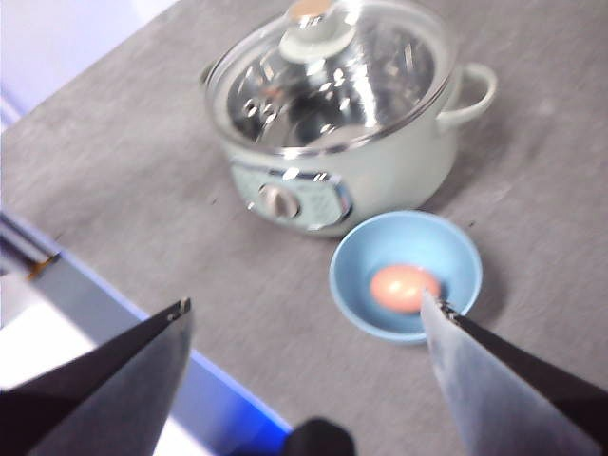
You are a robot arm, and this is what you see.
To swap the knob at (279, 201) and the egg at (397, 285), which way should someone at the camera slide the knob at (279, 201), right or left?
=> Right
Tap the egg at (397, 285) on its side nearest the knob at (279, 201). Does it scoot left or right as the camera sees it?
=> Right
